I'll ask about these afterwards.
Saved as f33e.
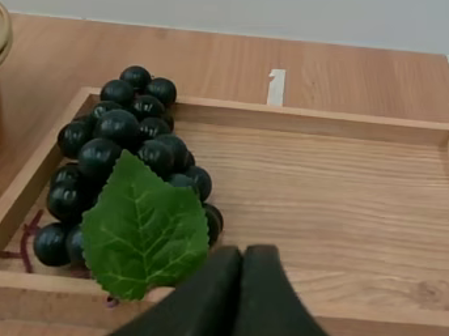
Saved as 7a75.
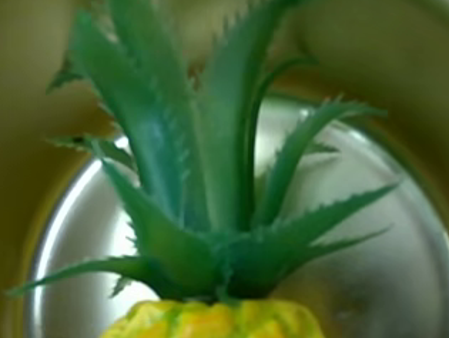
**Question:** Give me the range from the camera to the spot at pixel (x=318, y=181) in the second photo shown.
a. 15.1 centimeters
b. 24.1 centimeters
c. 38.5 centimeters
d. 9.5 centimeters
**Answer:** a. 15.1 centimeters

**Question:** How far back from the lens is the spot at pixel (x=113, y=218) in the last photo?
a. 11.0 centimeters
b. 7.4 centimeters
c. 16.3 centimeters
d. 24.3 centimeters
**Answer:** c. 16.3 centimeters

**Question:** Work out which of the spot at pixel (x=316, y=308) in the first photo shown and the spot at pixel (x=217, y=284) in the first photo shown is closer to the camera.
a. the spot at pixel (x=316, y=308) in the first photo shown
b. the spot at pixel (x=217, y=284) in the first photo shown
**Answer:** b. the spot at pixel (x=217, y=284) in the first photo shown

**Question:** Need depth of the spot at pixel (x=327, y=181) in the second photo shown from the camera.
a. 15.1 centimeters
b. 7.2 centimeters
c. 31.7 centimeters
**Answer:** a. 15.1 centimeters

